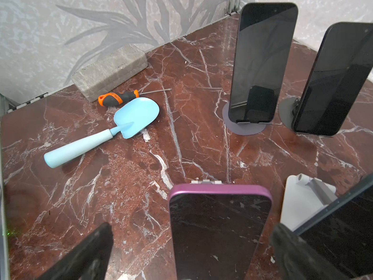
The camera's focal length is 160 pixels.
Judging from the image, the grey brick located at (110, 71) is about 16.1 cm long.
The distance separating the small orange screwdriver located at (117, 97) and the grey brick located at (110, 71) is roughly 6.6 cm.
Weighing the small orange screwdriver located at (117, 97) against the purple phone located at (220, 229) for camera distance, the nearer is the purple phone.
